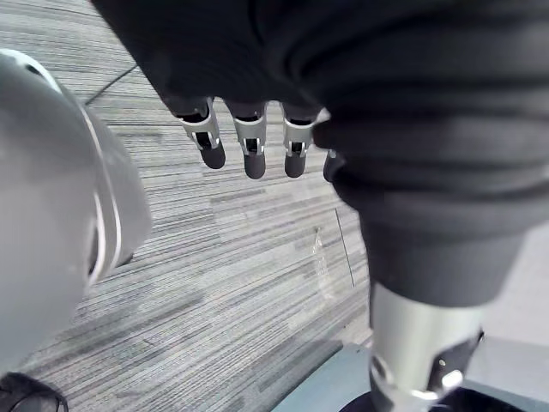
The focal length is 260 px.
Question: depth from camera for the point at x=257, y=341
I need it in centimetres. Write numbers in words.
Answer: Sixty-eight centimetres.

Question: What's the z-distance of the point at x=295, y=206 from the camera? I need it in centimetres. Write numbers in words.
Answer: Eighty-one centimetres.

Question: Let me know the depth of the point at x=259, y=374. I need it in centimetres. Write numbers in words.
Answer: Sixty-seven centimetres.

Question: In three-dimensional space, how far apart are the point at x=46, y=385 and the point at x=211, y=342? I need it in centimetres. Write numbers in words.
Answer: Twenty-nine centimetres.

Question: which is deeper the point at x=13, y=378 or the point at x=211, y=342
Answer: The point at x=211, y=342.

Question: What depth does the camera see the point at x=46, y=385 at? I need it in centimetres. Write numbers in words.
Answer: Forty-three centimetres.

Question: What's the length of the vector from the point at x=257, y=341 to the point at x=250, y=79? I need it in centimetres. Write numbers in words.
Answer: Seventy-one centimetres.

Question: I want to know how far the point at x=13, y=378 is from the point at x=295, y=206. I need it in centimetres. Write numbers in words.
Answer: Sixty-nine centimetres.

